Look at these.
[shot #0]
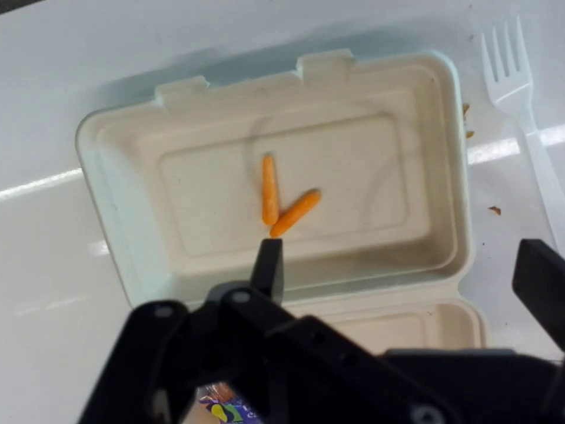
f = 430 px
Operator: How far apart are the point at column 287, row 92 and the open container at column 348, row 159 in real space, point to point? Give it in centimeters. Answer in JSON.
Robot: {"result_cm": 5.9}
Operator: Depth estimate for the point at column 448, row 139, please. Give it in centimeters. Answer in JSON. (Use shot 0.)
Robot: {"result_cm": 24.8}
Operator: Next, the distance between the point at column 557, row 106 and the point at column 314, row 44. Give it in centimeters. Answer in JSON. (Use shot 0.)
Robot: {"result_cm": 15.7}
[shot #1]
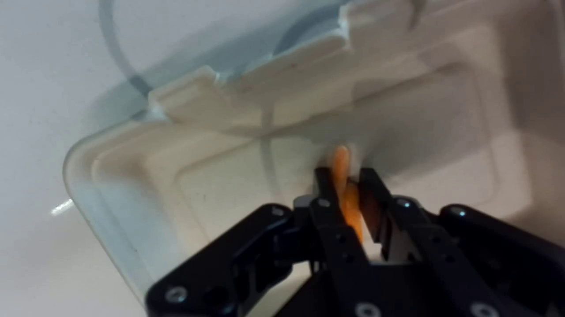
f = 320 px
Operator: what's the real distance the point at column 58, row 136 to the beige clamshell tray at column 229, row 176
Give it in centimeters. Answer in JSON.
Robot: {"result_cm": 9.5}
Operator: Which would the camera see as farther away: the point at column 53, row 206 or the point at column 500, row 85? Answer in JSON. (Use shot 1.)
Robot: {"result": "point at column 53, row 206"}
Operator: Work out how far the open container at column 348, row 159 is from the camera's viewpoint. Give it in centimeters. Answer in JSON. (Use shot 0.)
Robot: {"result_cm": 28.3}
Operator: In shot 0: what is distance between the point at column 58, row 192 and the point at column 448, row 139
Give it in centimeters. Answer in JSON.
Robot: {"result_cm": 26.7}
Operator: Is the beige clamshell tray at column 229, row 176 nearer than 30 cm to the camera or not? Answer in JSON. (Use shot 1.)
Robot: {"result": true}
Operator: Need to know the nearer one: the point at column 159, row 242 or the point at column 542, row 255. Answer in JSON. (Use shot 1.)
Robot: {"result": "point at column 542, row 255"}
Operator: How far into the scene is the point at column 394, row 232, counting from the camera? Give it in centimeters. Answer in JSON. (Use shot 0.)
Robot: {"result_cm": 29.5}
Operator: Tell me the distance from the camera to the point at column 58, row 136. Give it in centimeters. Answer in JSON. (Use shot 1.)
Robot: {"result_cm": 17.6}
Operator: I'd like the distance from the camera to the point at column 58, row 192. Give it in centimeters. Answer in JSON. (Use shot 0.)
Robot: {"result_cm": 32.0}
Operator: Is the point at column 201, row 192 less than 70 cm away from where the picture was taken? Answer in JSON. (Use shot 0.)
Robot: {"result": true}
